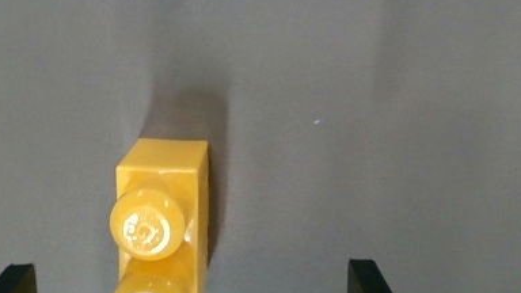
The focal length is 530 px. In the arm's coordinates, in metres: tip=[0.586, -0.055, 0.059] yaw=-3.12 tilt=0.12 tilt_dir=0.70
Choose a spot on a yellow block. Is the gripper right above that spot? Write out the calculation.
Yellow block: at (159, 220)
Spot straight below the gripper: (211, 214)
Gap right in the picture ≈ -0.014 m
Gap up in the picture ≈ 0.010 m
Picture right, in the arm's axes = (cos(yaw), sin(yaw)) = (cos(-3.12), sin(-3.12)) = (-1.000, -0.022)
Picture up, in the arm's axes = (-sin(yaw), cos(yaw)) = (0.022, -1.000)
Move = gap right × picture right + gap up × picture up = -0.014 × (-1.000, -0.022) + 0.010 × (0.022, -1.000) = (0.014, -0.010) m
Target = tip + move = (0.586, -0.055) + (0.014, -0.010) = (0.600, -0.065) m
Distance to move = √(0.014² + (-0.010)²) = 0.017 m
Lined up (within 0.02 m)? 0.017 < 0.02, so yes
